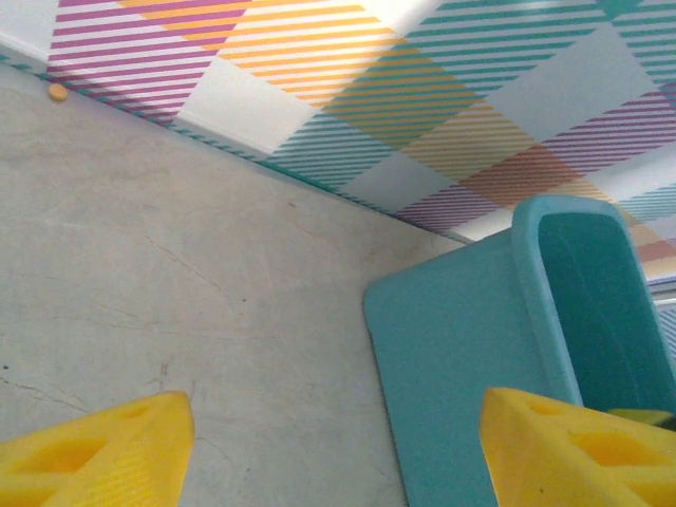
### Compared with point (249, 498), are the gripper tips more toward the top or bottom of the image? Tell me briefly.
The gripper tips are nearer the top of the image than point (249, 498).

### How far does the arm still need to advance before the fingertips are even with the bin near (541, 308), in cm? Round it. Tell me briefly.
14 cm or so.

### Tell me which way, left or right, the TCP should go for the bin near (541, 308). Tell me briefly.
Looks like right.

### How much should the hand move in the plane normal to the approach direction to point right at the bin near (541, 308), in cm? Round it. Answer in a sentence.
It's 13 cm right and 7 cm down.

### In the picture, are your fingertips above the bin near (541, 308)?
No.

